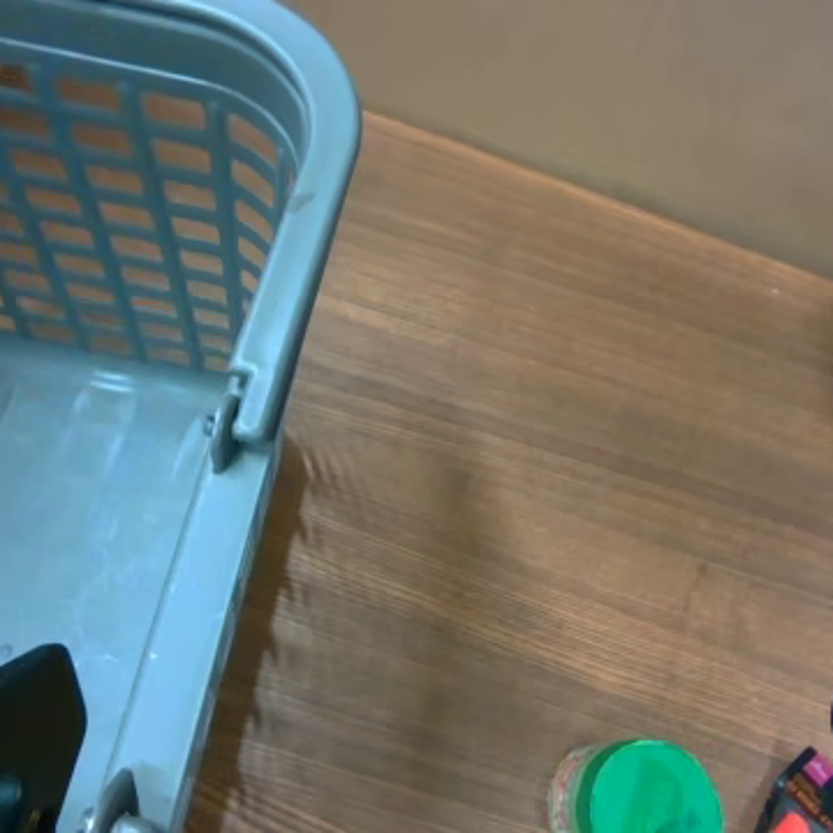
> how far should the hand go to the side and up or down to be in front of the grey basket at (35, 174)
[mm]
191 to the left; 24 up
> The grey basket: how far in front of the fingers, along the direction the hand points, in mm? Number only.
278
